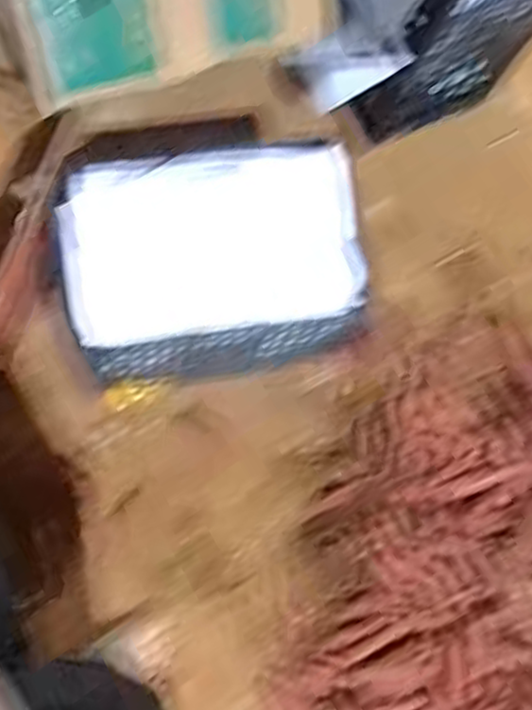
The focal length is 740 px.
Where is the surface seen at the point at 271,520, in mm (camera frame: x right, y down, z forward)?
(7, 279, 1321)

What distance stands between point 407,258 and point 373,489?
456mm

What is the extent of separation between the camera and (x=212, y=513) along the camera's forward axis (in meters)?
1.321

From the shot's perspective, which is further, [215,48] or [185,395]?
[185,395]

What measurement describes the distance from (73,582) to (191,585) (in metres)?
0.195

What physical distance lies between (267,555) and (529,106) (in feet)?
3.640

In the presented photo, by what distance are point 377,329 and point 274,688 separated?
0.632 meters

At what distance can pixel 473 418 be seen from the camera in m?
1.405

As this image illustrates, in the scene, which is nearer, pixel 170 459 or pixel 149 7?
pixel 149 7

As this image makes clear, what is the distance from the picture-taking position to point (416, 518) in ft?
4.363

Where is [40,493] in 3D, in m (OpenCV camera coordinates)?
(-0.391, 0.235, 1.289)

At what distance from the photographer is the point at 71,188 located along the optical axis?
112.8 cm

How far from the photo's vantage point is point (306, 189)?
117.6 cm

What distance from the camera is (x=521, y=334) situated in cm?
147.1

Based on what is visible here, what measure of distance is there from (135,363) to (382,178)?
664 millimetres

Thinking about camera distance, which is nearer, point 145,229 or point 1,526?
point 145,229

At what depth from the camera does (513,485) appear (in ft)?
4.410

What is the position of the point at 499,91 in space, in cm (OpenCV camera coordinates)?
(51.4, -58.3, 161.4)

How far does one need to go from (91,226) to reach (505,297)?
0.838 metres

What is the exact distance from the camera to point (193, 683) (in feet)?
4.106

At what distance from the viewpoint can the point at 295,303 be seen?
115.4 centimetres
